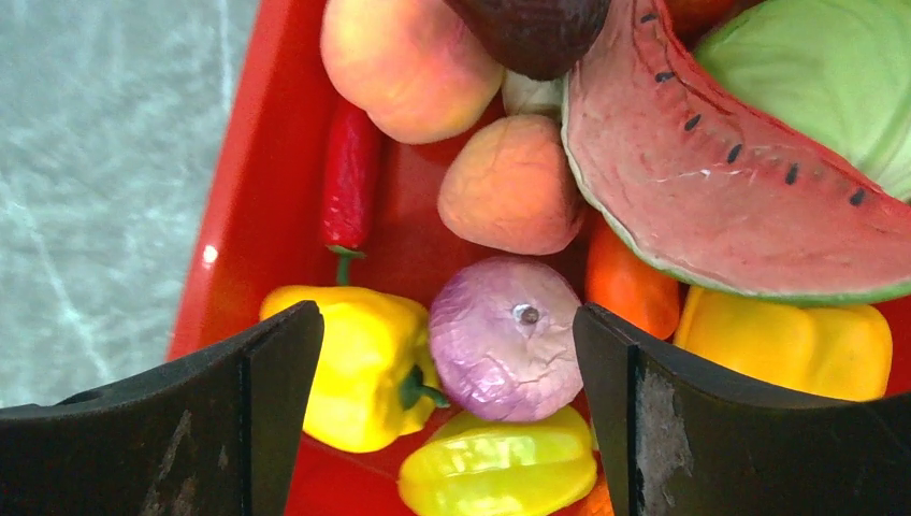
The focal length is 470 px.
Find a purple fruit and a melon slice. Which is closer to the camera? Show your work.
Purple fruit: pixel (504, 306), depth ≈ 19.7 cm
Melon slice: pixel (748, 212), depth ≈ 14.3 cm
Depths: 14.3 < 19.7
Answer: melon slice
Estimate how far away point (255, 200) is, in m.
0.204
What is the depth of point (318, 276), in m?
0.261
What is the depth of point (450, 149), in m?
0.249
